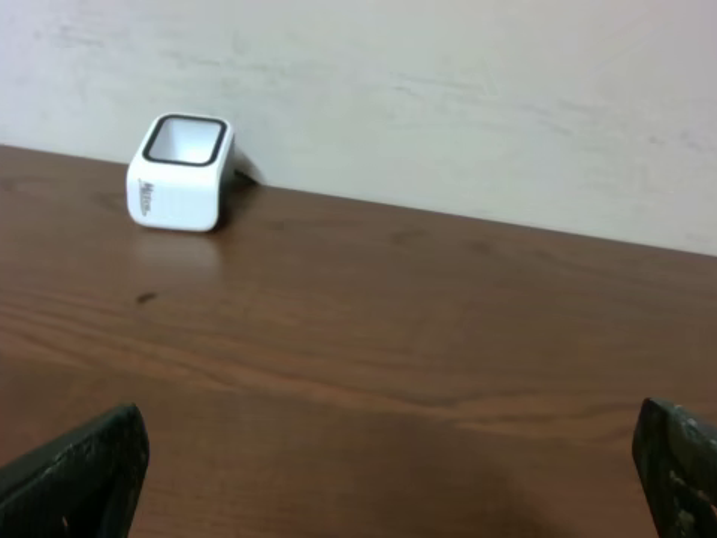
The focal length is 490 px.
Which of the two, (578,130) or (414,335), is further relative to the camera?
(578,130)

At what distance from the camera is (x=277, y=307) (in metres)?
0.40

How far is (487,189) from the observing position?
57.7 centimetres

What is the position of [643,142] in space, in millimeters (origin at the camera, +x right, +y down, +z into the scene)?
(319, -141, 523)

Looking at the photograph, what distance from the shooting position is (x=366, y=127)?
1.846ft

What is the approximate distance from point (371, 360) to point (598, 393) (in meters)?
0.17

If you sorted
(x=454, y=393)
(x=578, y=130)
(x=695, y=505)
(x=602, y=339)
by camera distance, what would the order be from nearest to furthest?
(x=695, y=505) < (x=454, y=393) < (x=602, y=339) < (x=578, y=130)

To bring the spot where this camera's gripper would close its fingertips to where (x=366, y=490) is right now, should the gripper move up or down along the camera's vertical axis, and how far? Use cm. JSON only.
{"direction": "down", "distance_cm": 8.8}

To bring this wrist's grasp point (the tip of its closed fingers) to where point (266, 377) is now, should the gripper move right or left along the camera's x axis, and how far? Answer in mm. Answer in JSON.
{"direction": "left", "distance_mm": 67}

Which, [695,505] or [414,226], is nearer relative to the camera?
[695,505]

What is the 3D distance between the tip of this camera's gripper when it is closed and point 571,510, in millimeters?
232

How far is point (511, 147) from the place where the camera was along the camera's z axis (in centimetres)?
54.8

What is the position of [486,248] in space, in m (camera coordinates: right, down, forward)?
(0.142, -0.022, 0.532)

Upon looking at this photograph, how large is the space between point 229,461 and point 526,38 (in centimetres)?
47.9

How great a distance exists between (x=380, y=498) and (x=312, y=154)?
0.42m

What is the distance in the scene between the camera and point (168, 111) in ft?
1.93

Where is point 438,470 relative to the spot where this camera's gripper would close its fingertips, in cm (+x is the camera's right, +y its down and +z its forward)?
(4.3, 8.4, 18.8)

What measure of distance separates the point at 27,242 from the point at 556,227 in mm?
562

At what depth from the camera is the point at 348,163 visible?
0.59m

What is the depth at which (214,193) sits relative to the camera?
0.47 m

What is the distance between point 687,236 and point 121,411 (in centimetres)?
65.6

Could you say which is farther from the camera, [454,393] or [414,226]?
[414,226]

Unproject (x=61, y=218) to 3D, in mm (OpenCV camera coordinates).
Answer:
(-292, -49, 491)

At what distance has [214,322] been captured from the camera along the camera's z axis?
0.38 meters

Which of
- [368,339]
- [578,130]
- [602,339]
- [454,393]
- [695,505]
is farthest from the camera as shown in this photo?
[578,130]

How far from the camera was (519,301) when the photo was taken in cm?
44.9
